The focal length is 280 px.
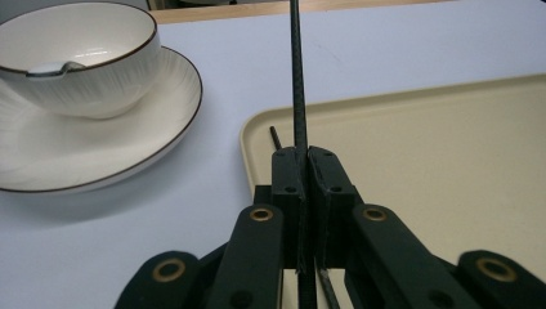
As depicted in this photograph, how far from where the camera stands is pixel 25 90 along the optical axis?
0.615 feet

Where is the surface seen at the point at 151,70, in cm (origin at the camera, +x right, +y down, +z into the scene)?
(-9.7, -6.7, 22.0)

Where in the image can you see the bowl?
[76, 58]

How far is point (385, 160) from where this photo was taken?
0.766 ft

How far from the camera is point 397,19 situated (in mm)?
409

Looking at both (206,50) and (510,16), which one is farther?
(510,16)

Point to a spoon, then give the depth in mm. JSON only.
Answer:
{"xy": [48, 68], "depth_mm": 151}

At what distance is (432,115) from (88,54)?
0.330 metres

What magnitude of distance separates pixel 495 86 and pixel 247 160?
28.5 centimetres

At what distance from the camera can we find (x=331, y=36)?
36.7 cm

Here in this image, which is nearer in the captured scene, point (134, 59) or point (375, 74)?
point (134, 59)

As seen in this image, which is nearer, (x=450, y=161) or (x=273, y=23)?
(x=450, y=161)

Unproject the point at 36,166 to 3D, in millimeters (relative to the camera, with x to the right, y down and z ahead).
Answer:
(-178, 9, 208)

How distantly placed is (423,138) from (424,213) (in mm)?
79

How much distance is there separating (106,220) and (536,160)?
1.146 ft

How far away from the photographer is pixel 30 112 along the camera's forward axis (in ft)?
0.797

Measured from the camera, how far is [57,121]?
0.240 m

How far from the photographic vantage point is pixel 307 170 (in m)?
0.092

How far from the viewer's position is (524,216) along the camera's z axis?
8.05 inches
